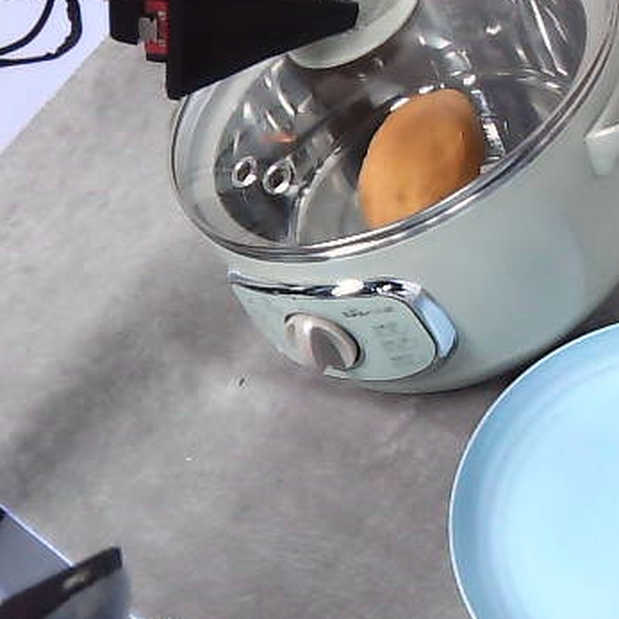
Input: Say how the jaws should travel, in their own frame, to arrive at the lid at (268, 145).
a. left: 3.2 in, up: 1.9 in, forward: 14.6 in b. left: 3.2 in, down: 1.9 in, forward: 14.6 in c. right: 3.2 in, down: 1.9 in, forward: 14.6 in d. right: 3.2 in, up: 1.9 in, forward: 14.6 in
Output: a
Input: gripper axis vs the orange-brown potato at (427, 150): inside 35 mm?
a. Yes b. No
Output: b
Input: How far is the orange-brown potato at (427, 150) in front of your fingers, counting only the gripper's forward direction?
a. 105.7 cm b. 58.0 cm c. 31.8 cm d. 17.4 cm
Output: c
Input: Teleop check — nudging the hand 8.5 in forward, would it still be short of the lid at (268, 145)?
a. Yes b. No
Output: a
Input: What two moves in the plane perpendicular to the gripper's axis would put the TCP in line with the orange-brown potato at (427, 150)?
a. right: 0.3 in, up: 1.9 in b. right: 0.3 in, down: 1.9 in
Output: a
